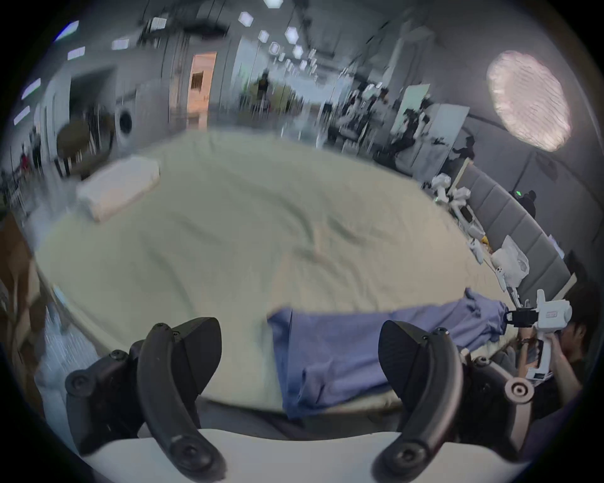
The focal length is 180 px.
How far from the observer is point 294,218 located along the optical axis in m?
0.392

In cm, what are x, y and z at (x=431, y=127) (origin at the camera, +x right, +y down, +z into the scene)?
(245.2, -217.9, 232.3)

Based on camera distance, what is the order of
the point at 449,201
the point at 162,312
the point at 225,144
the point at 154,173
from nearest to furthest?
the point at 162,312, the point at 154,173, the point at 225,144, the point at 449,201

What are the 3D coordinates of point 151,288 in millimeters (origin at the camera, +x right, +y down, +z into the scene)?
(-229, 70, 201)

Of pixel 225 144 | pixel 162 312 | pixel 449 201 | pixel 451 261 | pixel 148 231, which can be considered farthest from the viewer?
pixel 449 201

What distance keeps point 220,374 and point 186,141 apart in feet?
3.088

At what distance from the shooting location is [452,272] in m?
0.407

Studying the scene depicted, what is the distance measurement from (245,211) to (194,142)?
62.9 cm

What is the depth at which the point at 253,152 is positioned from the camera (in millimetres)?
645

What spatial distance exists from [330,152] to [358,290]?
865mm

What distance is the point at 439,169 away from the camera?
7.154 ft

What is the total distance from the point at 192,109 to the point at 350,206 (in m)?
7.335

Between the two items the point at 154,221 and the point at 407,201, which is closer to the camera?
the point at 154,221

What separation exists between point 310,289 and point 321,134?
15.905 feet

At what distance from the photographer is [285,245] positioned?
32.9 cm

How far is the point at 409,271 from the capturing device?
0.362 metres

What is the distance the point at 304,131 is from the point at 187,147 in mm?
4240

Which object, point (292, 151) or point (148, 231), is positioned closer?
point (148, 231)

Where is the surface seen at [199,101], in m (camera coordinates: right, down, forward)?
(-3.697, -5.081, 4.355)

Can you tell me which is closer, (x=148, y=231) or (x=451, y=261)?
(x=148, y=231)

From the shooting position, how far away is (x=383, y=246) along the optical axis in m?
0.404

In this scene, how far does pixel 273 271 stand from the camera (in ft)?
0.934

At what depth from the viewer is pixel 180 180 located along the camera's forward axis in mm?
402
